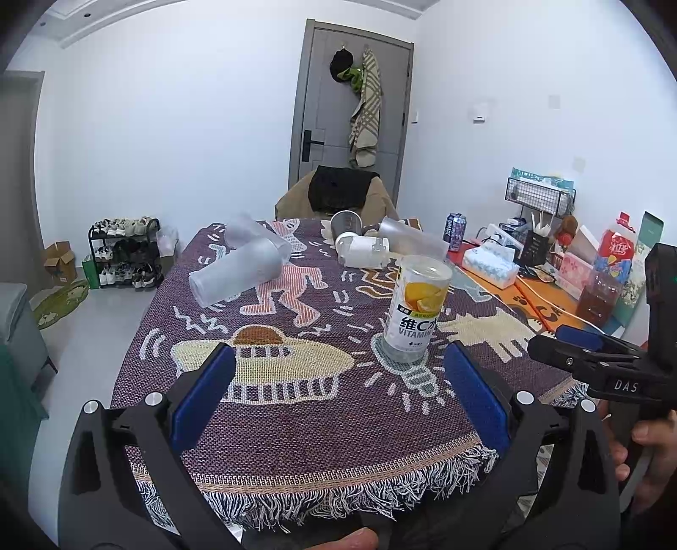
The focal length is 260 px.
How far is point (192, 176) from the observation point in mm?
1618

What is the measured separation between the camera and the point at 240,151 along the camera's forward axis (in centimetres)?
165.2

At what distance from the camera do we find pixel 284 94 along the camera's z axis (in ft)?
5.06

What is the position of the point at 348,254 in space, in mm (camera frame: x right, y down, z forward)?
(21, -36, 551)

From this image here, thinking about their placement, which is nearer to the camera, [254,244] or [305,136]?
[254,244]

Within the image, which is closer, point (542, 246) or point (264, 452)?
point (264, 452)

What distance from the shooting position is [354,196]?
119.1 centimetres

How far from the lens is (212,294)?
1.247 feet

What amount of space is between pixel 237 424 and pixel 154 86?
2.20 metres

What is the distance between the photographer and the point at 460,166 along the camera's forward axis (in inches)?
52.64

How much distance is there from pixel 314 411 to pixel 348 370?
76 mm

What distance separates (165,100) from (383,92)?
66.37 inches

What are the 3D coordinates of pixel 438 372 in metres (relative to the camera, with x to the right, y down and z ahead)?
(0.134, 0.135, 0.309)

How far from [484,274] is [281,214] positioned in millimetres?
992

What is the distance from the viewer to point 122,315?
4.327 feet

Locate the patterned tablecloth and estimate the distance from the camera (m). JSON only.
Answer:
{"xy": [321, 427], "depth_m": 0.227}

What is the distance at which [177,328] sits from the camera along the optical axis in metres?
0.31

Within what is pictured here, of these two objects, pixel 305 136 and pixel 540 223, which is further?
pixel 305 136
